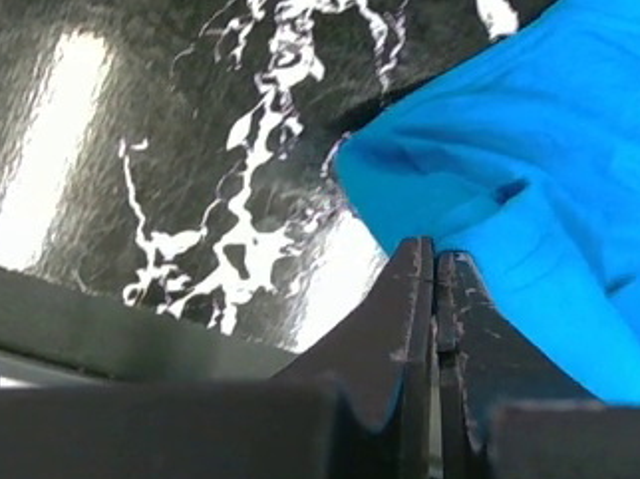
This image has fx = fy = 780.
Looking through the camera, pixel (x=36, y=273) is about 13.2 in away.
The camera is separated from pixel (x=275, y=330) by 13.9 in.
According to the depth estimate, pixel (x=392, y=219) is 12.1 in from the camera.
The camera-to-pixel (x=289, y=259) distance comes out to 13.7 in.
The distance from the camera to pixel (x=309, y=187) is 13.5 in.
